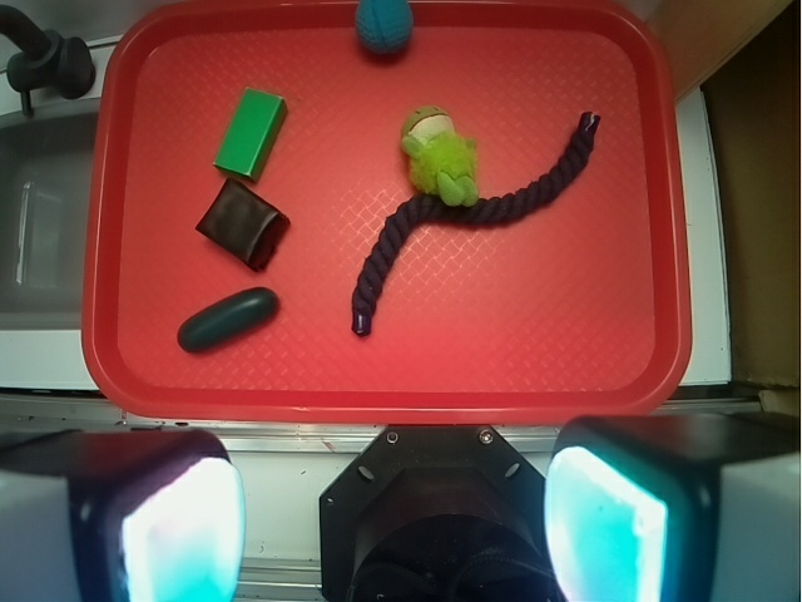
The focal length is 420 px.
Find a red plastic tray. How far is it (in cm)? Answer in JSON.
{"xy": [390, 384], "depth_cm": 28.4}
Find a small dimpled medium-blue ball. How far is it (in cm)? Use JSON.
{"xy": [385, 25], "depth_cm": 27.5}
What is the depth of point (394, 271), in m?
0.289
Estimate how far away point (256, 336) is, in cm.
28.9
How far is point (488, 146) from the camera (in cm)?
29.6
